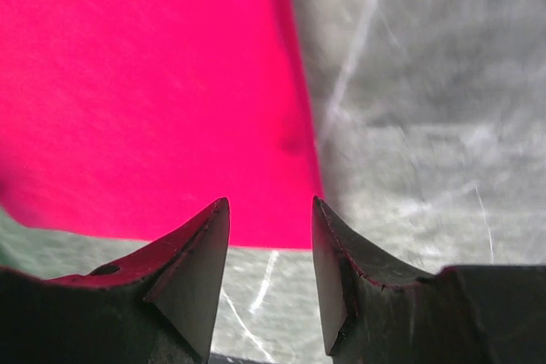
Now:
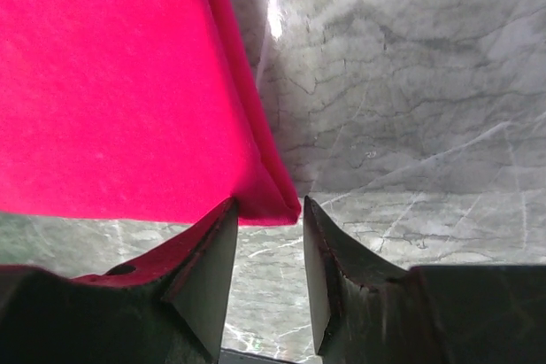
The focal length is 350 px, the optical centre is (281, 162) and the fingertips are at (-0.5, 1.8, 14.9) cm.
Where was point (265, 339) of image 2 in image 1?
[284, 348]
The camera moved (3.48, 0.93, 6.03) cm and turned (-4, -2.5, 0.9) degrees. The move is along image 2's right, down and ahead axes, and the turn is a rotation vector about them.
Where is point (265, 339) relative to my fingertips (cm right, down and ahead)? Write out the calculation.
In image 1: (284, 348)
Lens distortion: small
With the camera's turn undone = (284, 348) rotated by (4, 2.5, -0.9) degrees = (302, 318)
Shift in x = 302 - 265 = 37 px
Pixels from centre = 302 - 281 = 21 px
Depth = (focal length * move right - pixels from centre * move ahead) / shift = (350 * 3.48 - 21 * 6.03) / 37 = (1218 - 126.63) / 37 = 1091.37 / 37 = 29.5 cm
Right of the camera = (x - centre x) * depth / focal length = (265 - 281) * 29.5 / 350 = -1.3 cm
Down from the camera = (y - centre y) * depth / focal length = (339 - 162) * 29.5 / 350 = 14.9 cm
From the fingertips = (right, down, depth) - fingertips = (-1.3, 14.9, 29.5) - (-0.5, 1.8, 14.9) = (-0.8, 13.1, 14.6) cm
Between the fingers? no
